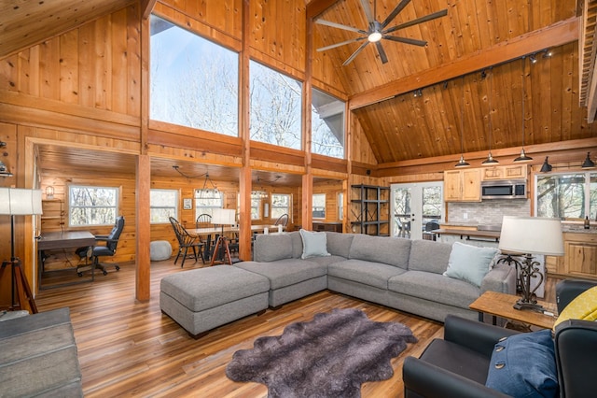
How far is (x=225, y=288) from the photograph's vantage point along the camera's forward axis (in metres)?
3.01

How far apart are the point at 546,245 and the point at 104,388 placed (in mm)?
3483

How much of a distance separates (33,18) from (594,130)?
353 inches

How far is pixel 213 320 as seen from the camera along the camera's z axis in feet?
9.45

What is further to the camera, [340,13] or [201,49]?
[340,13]

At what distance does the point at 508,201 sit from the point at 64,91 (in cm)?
884

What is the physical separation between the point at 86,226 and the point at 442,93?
29.2 feet

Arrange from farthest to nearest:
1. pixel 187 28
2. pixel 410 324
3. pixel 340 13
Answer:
pixel 340 13 → pixel 187 28 → pixel 410 324

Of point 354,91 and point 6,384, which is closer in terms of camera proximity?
point 6,384

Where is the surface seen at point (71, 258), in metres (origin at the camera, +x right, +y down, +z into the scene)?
(-4.99, 1.30, 5.77)

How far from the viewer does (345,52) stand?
6.77 metres

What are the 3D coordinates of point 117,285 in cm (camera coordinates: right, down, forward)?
(-321, 152, 464)

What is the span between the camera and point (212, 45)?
4.86m

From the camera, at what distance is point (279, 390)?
1972 millimetres

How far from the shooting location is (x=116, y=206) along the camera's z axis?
6492 millimetres

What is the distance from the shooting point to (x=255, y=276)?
11.2 ft

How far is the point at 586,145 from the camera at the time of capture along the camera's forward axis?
5.45 m

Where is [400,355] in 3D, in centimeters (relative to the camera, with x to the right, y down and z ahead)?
(97, 149, 250)

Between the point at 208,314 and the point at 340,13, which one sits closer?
the point at 208,314

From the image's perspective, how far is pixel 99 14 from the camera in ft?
11.5

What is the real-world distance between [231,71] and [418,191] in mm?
6124

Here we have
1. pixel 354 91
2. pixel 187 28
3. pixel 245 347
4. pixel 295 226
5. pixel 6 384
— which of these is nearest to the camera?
pixel 6 384

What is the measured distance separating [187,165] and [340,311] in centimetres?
424
